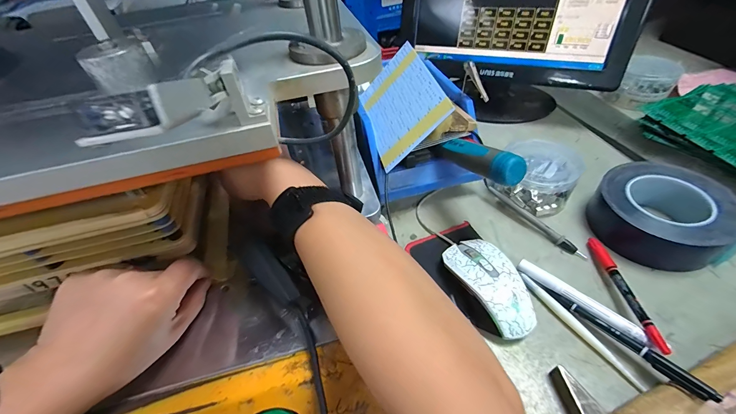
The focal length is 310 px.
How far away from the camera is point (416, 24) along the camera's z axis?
1.845 feet

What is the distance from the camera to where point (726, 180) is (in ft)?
1.449

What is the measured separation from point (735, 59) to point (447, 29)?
652mm

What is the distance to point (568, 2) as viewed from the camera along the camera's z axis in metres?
0.465

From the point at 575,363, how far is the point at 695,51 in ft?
2.840

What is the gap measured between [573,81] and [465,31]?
193 mm

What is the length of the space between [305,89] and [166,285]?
0.172 m

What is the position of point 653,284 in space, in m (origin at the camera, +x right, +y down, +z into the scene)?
(0.320, 0.087, 0.351)

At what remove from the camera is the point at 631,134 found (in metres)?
0.546

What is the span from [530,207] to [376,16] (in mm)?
1274

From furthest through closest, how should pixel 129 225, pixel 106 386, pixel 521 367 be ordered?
pixel 521 367 > pixel 129 225 > pixel 106 386

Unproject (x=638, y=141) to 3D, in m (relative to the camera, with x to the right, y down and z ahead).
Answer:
(0.463, -0.112, 0.535)

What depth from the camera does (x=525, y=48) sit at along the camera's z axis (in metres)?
0.512

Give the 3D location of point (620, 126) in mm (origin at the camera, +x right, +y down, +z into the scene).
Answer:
(455, -145, 565)

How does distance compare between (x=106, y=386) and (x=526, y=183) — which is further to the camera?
(x=526, y=183)

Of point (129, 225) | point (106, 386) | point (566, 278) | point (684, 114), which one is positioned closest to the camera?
point (106, 386)

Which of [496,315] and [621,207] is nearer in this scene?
[496,315]

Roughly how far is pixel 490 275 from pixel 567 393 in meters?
0.115

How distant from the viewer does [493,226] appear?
0.418m

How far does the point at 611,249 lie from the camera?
1.285 ft

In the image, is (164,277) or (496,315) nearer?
(164,277)

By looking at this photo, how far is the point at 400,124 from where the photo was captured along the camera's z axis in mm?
390

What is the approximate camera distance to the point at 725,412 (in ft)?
0.862
